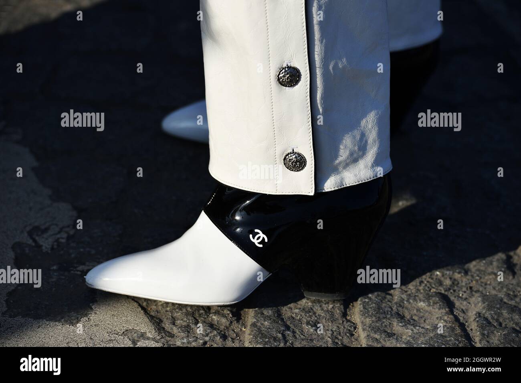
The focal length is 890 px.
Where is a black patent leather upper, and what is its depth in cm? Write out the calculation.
Location: (300, 221)
Edges: (216, 224), (385, 215)
Size in pixels = sqrt((385 - 216)^2 + (224 - 215)^2) = 169 px
Actual size: about 13.9 cm
Depth = focal length * actual size / size in pixels = 890 * 13.9 / 169 = 73.2 cm
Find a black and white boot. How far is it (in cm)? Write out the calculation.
Location: (256, 247)
Edges: (89, 285), (385, 216)
Size in pixels = sqrt((385 - 89)^2 + (285 - 216)^2) = 304 px
Actual size: about 25.3 cm
Depth = focal length * actual size / size in pixels = 890 * 25.3 / 304 = 74.1 cm
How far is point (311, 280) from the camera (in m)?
0.762
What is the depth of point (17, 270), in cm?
79.6
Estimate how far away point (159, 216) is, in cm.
89.3
